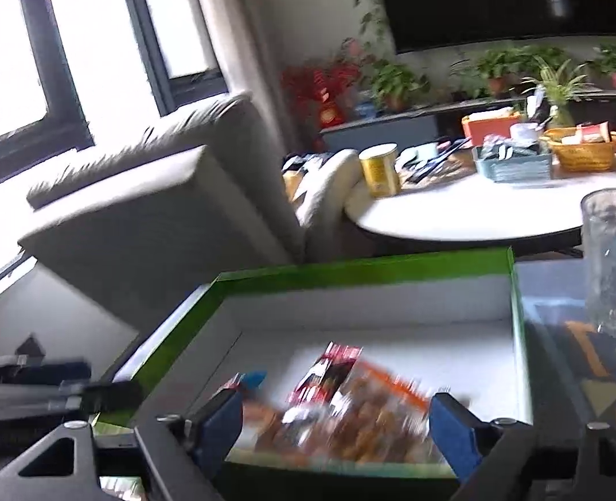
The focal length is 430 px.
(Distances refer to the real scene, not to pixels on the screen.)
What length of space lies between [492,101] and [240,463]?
235.1 centimetres

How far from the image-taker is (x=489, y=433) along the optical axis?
8.5 centimetres

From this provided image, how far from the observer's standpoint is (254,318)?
42.5 cm

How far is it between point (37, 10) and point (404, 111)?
78.43 inches

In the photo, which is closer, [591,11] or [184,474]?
[184,474]

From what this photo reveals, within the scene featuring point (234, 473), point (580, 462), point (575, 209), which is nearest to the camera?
point (580, 462)

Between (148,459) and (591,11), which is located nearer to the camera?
(148,459)

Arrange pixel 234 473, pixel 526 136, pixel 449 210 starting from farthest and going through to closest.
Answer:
pixel 526 136
pixel 449 210
pixel 234 473

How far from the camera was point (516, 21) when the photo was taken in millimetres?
2008

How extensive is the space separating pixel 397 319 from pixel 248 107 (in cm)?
48.9

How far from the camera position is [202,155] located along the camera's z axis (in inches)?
24.89

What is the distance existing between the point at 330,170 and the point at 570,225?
1.931 feet

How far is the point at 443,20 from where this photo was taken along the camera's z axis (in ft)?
7.071

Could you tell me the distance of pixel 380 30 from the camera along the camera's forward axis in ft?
7.578

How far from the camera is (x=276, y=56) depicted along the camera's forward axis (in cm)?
251.4

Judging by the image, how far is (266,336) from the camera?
1.383ft

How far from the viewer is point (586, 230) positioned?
0.881 feet

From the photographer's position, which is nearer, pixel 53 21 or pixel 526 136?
pixel 526 136

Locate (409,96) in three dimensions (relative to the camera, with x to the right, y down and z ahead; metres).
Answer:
(0.579, -0.912, 2.341)

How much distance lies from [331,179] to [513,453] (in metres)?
0.975

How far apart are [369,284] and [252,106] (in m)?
0.475

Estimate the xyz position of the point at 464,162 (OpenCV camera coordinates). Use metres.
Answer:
(0.412, -0.242, 1.073)

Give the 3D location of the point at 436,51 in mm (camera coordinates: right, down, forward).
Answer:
(737, -1203, 2273)
